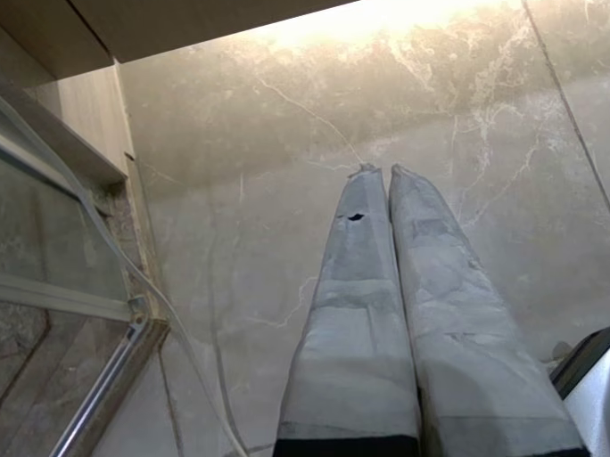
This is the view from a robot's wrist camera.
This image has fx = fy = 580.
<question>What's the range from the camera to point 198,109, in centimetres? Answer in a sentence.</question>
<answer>Point 198,109 appears at a camera distance of 78.2 centimeters.</answer>
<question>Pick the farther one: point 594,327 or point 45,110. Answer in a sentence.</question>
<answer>Out of point 594,327 and point 45,110, the one further from the camera is point 594,327.</answer>
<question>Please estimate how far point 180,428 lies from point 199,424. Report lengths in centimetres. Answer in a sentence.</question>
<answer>Taking depth into account, point 180,428 and point 199,424 are 2.2 centimeters apart.</answer>
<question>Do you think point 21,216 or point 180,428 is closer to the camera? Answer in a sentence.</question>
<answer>In the comparison between point 21,216 and point 180,428, the closer to the camera is point 21,216.</answer>
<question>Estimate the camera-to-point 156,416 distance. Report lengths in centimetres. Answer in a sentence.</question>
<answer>Point 156,416 sits 68.1 centimeters from the camera.</answer>
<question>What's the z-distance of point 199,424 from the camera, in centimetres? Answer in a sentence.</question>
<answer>Looking through the camera, point 199,424 is about 67.9 centimeters away.</answer>
